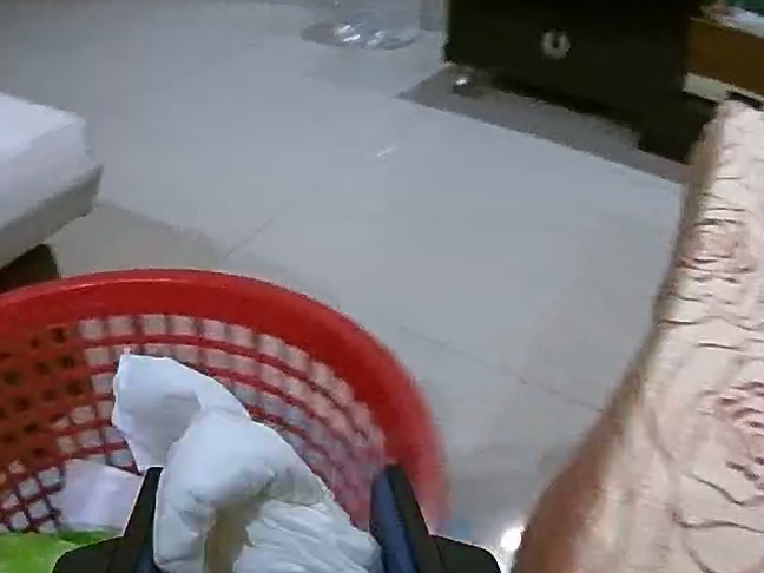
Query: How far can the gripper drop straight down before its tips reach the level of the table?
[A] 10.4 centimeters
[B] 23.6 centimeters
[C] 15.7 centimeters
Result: [A] 10.4 centimeters
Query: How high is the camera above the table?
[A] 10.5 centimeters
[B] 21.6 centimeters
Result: [B] 21.6 centimeters
